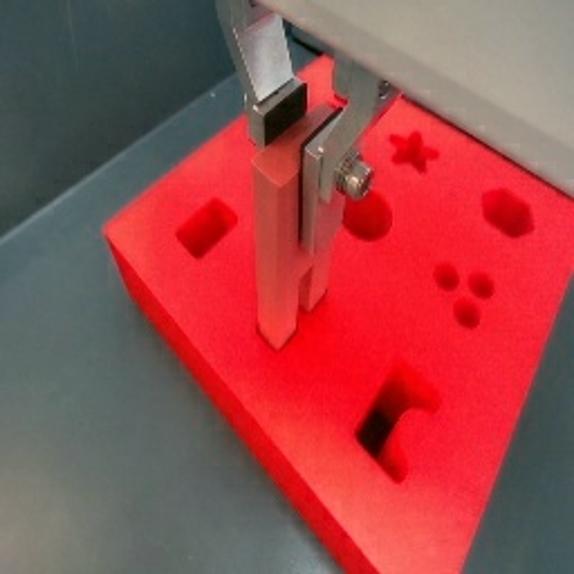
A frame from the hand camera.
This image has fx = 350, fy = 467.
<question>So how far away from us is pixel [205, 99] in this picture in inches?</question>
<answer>~14.7 in</answer>
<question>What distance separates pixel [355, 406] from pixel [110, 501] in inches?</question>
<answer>~5.5 in</answer>
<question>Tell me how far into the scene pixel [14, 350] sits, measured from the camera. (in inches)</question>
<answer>~9.1 in</answer>
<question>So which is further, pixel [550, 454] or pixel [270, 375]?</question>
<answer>pixel [550, 454]</answer>
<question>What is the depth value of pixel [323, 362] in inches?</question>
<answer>~7.0 in</answer>
